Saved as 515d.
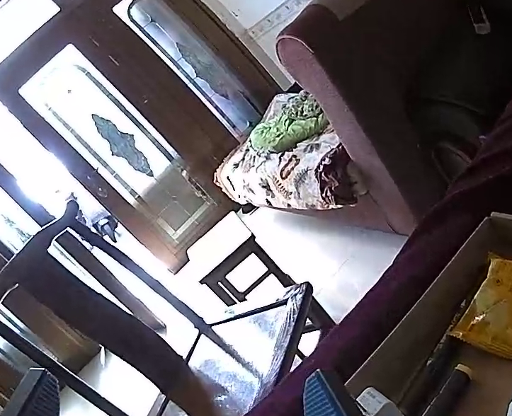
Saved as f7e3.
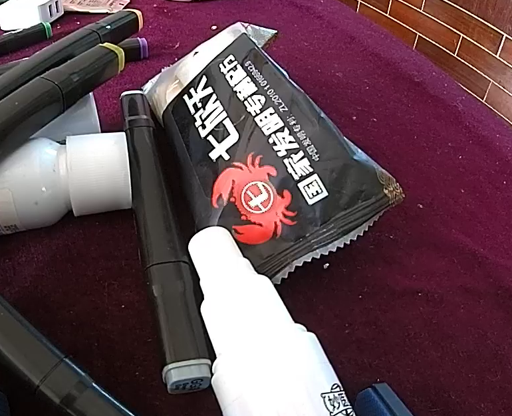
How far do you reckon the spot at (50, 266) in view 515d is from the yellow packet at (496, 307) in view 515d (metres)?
roughly 0.902 meters

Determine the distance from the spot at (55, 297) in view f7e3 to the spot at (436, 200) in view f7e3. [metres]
roughly 0.162 meters

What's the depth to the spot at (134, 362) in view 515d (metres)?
roughly 0.964 meters

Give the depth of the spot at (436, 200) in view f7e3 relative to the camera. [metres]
roughly 0.176 meters

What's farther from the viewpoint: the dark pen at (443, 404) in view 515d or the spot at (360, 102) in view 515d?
the spot at (360, 102) in view 515d

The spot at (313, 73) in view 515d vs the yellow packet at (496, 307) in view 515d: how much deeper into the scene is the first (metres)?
roughly 1.013 meters

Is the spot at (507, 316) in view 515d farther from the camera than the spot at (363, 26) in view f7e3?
no

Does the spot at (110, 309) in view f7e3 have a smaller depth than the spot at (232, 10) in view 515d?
yes

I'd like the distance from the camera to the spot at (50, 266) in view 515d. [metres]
roughly 0.898 meters

